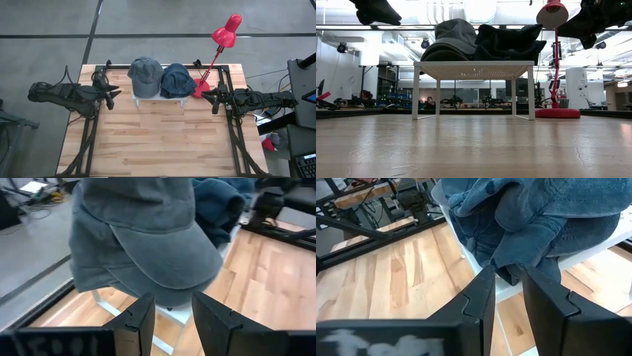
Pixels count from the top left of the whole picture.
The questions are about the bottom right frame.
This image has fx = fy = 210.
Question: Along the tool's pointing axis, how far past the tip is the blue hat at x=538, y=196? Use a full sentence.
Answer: The approach-axis offset between the TCP and the blue hat at x=538, y=196 is 0.069 m.

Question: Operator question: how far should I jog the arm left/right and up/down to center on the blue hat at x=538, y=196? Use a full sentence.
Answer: To aim the arm at the blue hat at x=538, y=196, jog it 0.025 m to the right and 0.032 m up.

